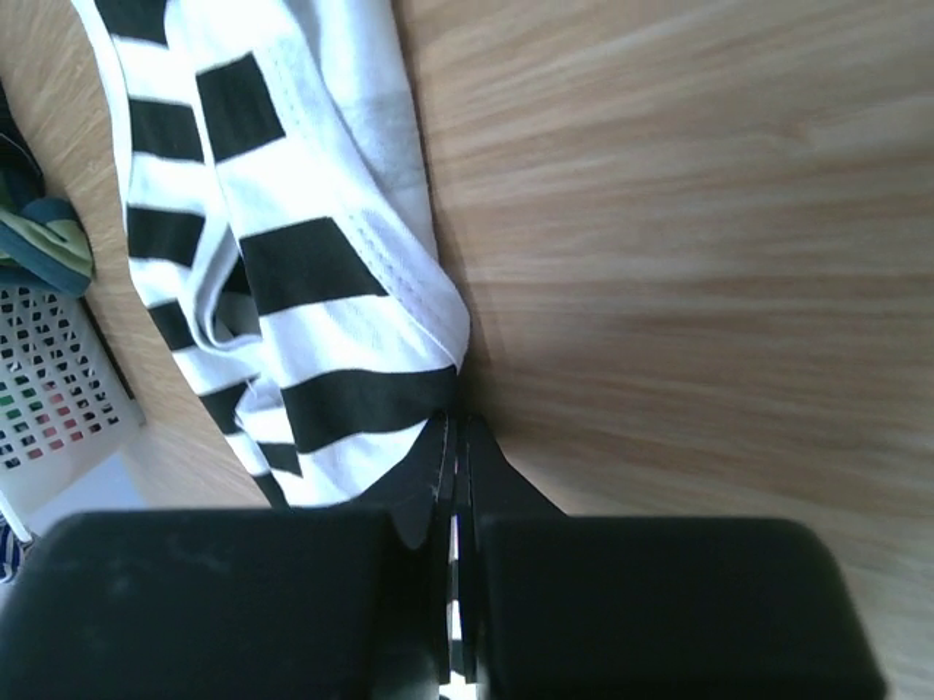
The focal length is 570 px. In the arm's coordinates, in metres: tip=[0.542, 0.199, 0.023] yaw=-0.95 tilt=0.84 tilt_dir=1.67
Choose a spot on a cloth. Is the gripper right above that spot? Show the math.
Cloth: at (299, 298)
Where the gripper would land: (466, 413)
Offset right in the picture ~ -0.048 m
Offset up in the picture ~ 0.024 m
Picture right, in the arm's axes = (cos(yaw), sin(yaw)) = (cos(-0.95), sin(-0.95)) = (0.582, -0.813)
Picture up, in the arm's axes = (-sin(yaw), cos(yaw)) = (0.813, 0.582)
Move = offset right * picture right + offset up * picture up = -0.048 * (0.582, -0.813) + 0.024 * (0.813, 0.582) = (-0.008, 0.053) m
Target = tip + move = (0.542, 0.199) + (-0.008, 0.053) = (0.534, 0.252) m
Distance to move = sqrt((-0.008)**2 + 0.053**2) = 0.054 m
Lined up (within 0.02 m)? 0.054 >= 0.02, so no
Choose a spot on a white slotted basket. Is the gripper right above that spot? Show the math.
White slotted basket: at (69, 414)
Where the gripper would land: (466, 413)
Offset right in the picture ~ -0.363 m
Offset up in the picture ~ -0.156 m
Picture right, in the arm's axes = (cos(yaw), sin(yaw)) = (cos(-0.95), sin(-0.95)) = (0.582, -0.813)
Picture up, in the arm's axes = (-sin(yaw), cos(yaw)) = (0.813, 0.582)
Move = offset right * picture right + offset up * picture up = -0.363 * (0.582, -0.813) + (-0.156) * (0.813, 0.582) = (-0.338, 0.204) m
Target = tip + move = (0.542, 0.199) + (-0.338, 0.204) = (0.204, 0.403) m
Distance to move = sqrt((-0.338)**2 + 0.204**2) = 0.395 m
Lined up (within 0.02 m)? 0.395 >= 0.02, so no
